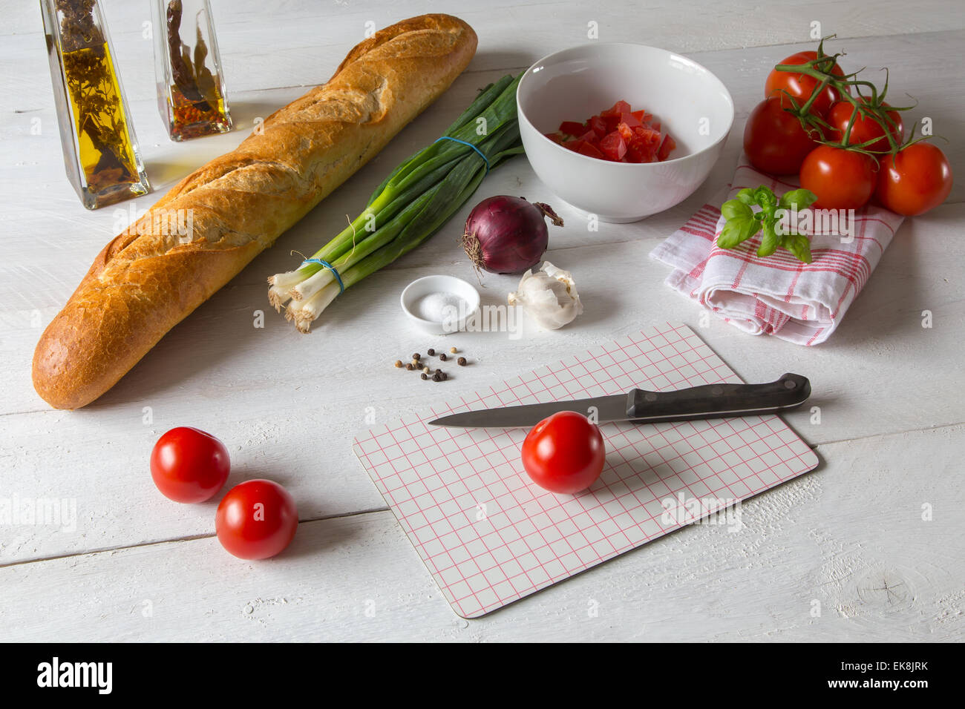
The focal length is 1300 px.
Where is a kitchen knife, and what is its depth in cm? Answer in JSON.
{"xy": [649, 406], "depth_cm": 83.1}
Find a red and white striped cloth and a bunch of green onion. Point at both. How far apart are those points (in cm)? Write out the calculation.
Red and white striped cloth: pixel (778, 273), depth ≈ 90.8 cm
Bunch of green onion: pixel (407, 205), depth ≈ 97.0 cm
Difference in the image plane ≈ 26.7 cm
Depth difference = 97.0 - 90.8 = 6.2 cm
Straight-line distance = sqrt(difference in the image plane^2 + depth difference^2) = sqrt(26.7^2 + 6.2^2) = 27.4 cm
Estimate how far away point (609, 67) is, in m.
1.021
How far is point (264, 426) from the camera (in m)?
0.854
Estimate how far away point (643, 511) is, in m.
0.801
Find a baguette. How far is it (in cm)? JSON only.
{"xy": [241, 204], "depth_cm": 93.0}
